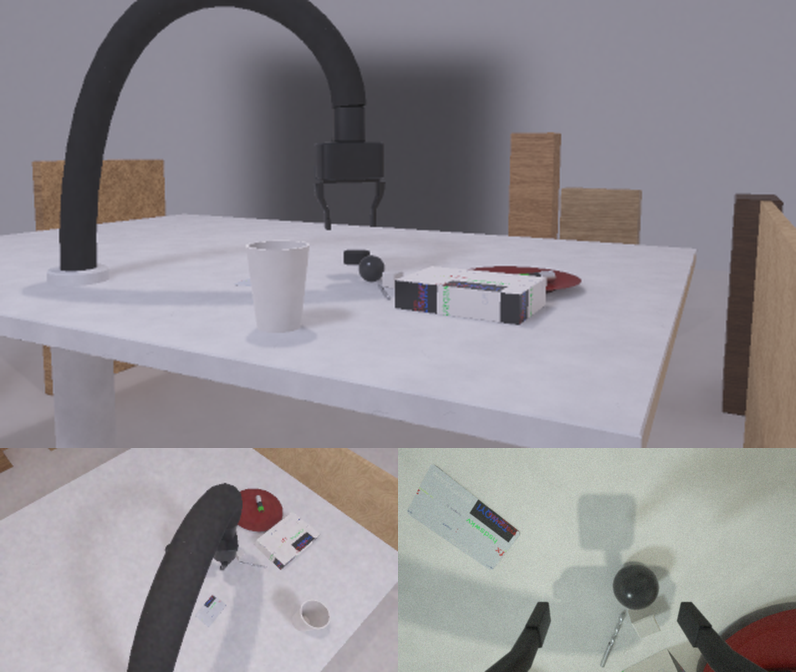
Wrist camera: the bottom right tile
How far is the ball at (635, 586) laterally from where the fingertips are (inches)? 1 inch to the right.
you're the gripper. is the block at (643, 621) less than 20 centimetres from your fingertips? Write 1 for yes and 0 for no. 1
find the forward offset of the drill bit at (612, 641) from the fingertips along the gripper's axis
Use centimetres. 8 centimetres.
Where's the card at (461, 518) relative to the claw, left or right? Left.
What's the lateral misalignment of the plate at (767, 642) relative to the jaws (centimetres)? 20 centimetres to the right.
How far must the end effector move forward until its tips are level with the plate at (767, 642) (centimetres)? 8 centimetres.
